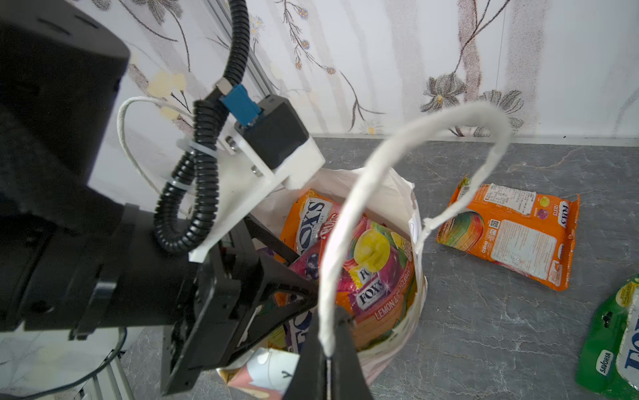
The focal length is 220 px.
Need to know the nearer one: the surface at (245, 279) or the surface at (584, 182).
surface at (245, 279)
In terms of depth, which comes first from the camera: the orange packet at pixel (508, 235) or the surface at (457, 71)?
orange packet at pixel (508, 235)
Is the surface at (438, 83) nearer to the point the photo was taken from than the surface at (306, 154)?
nope
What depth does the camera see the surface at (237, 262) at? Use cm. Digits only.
12.5
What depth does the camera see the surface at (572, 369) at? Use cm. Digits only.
24.2
